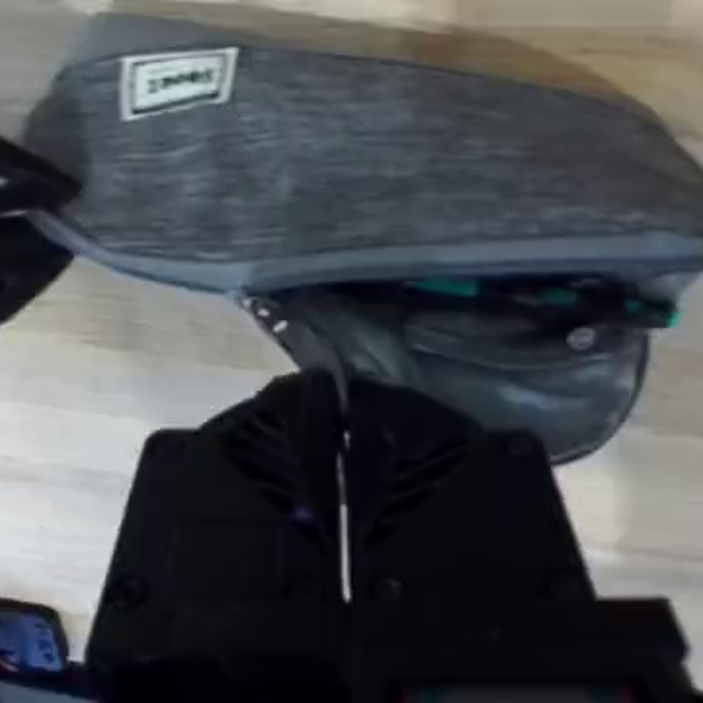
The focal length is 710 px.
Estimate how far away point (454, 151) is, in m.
0.216
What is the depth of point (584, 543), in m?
0.386
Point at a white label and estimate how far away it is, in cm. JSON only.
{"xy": [172, 81], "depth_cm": 22.8}
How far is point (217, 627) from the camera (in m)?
0.098
